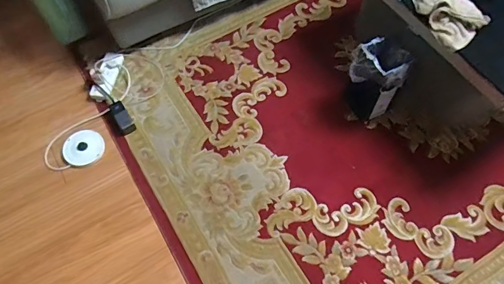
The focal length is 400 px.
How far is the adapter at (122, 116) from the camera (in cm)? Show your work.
Edges: (113, 102), (130, 133)
Real size ~ 13.4 cm
Size in the image = sqrt((130 - 113)**2 + (133 - 102)**2) = 35 px
Distance from the camera = focal length * real size / size in the image = 400 * 13.4 / 35 = 153.1 cm
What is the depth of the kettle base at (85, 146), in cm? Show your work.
Edges: (62, 148), (105, 148)
Real size ~ 16.0 cm
Size in the image = 105 - 62 = 43 px
Distance from the camera = focal length * real size / size in the image = 400 * 16.0 / 43 = 148.8 cm
